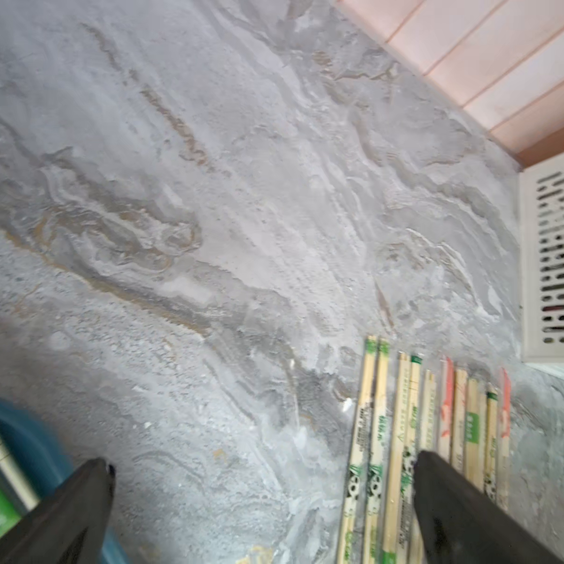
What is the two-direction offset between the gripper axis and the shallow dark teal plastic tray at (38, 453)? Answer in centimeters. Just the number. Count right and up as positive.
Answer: (-11.1, -5.2)
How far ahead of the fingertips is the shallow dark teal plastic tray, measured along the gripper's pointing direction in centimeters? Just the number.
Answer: 4.4
